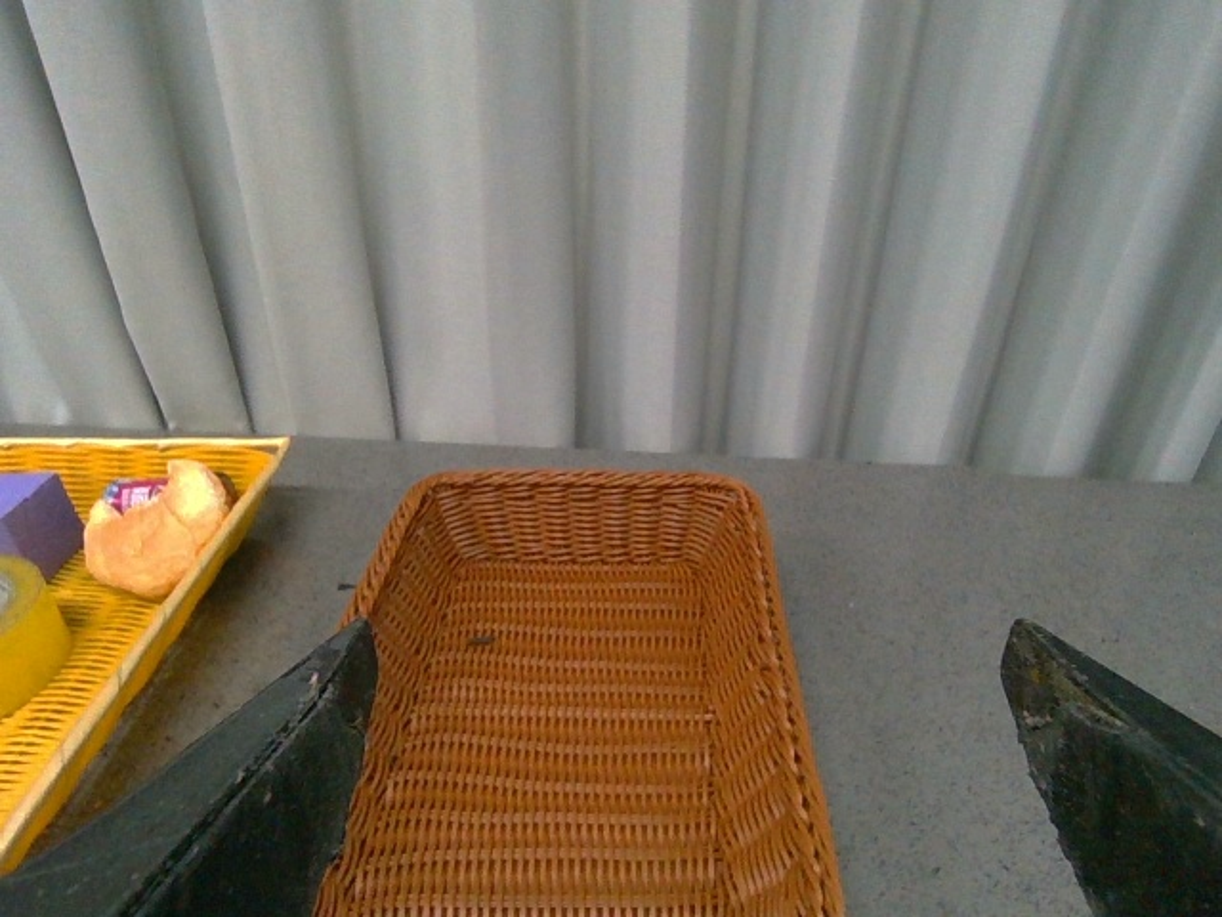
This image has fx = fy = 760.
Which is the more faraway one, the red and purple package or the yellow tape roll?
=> the red and purple package
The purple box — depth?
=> approx. 529 millimeters
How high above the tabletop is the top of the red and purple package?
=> approx. 61 millimeters
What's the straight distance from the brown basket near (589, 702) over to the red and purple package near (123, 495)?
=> approx. 376 millimeters
